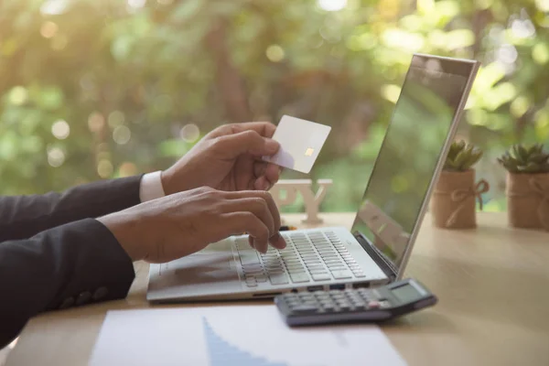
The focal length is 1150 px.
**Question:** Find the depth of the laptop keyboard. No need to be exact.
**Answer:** 110 cm.

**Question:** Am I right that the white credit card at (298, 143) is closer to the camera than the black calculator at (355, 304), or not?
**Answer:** No.

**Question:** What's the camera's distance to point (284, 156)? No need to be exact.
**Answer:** 128 cm.

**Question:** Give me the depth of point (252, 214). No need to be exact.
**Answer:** 105 cm.

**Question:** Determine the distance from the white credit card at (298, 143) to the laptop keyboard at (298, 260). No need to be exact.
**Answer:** 21 cm.

